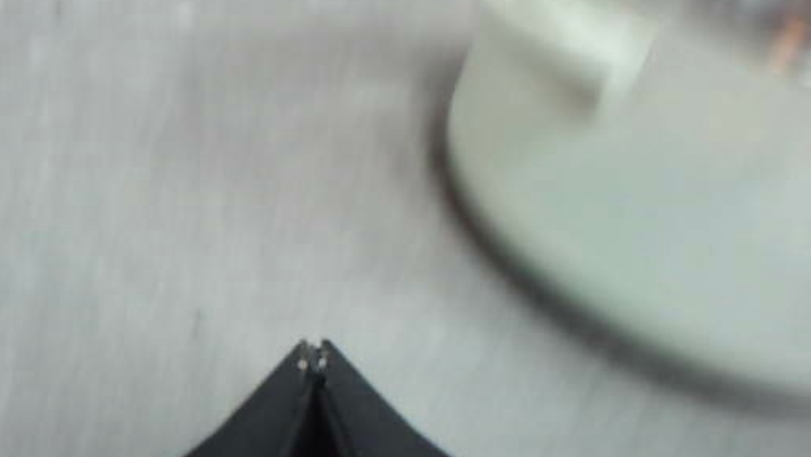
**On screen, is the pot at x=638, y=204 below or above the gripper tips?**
above

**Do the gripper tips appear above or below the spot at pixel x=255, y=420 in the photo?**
above

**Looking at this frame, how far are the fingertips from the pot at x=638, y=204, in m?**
0.168

